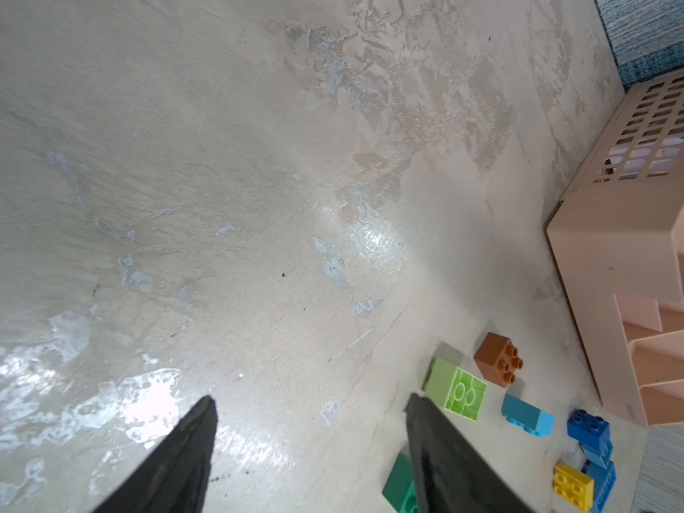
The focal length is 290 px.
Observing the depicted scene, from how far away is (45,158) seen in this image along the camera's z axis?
10.6 cm

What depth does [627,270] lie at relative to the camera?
29.0 centimetres

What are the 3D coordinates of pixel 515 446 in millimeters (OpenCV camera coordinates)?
(181, 188, 326)

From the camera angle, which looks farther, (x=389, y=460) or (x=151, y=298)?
(x=389, y=460)

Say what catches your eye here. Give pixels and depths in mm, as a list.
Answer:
- yellow brick [571,484]: 372 mm
- blue brick [588,428]: 382 mm

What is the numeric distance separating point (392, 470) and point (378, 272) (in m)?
0.144

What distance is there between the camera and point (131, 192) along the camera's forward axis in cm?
12.3

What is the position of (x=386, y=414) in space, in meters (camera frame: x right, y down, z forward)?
(0.032, 0.110, 0.220)

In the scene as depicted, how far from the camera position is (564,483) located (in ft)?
1.238

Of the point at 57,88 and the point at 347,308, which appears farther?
the point at 347,308

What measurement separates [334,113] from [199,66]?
3.10 inches

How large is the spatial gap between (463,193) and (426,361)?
0.444 ft

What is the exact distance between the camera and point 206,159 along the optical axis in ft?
0.457

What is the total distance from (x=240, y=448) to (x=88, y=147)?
160 millimetres

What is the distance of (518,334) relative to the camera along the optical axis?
0.316 metres

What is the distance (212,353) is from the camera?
5.80 inches

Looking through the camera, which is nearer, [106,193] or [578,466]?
[106,193]

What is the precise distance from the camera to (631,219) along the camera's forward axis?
280 millimetres
